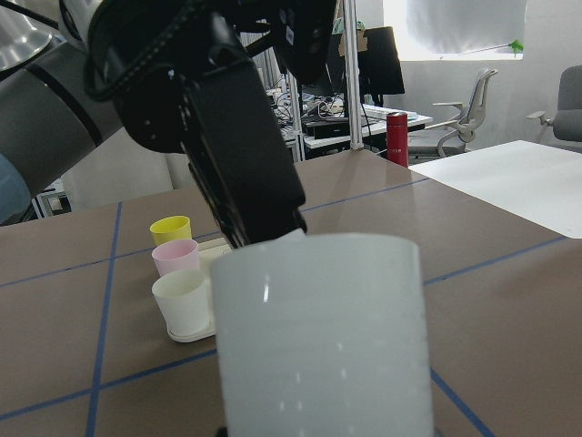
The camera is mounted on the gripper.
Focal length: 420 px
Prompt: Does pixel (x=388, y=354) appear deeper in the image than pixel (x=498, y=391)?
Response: nope

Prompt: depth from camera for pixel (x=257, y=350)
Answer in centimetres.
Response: 13.6cm

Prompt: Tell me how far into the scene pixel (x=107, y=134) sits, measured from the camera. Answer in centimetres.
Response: 33.1cm

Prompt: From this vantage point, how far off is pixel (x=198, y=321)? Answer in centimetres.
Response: 61.3cm

